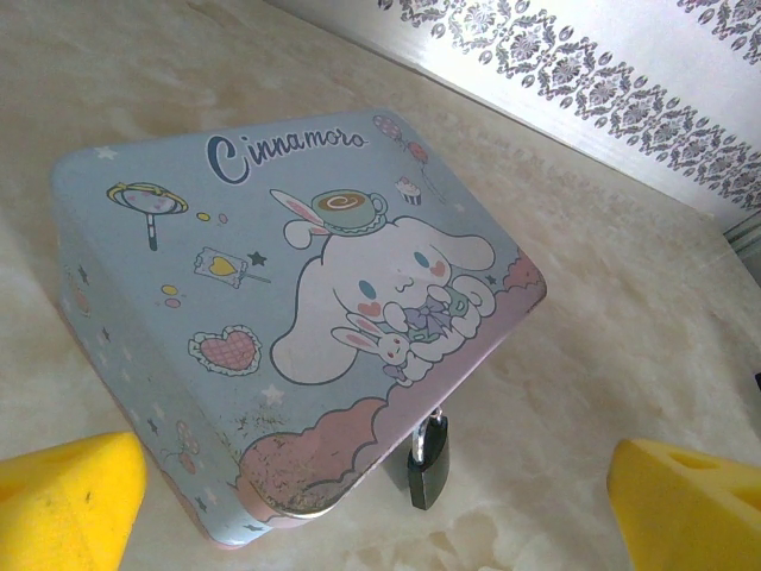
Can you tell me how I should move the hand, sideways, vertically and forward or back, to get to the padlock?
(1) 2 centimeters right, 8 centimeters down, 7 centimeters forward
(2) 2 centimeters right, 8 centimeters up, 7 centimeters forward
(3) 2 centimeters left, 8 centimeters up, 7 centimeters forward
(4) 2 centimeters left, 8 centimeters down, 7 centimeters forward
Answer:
1
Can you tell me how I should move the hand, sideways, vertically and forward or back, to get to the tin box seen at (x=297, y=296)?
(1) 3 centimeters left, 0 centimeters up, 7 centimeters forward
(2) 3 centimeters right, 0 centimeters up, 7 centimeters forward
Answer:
1
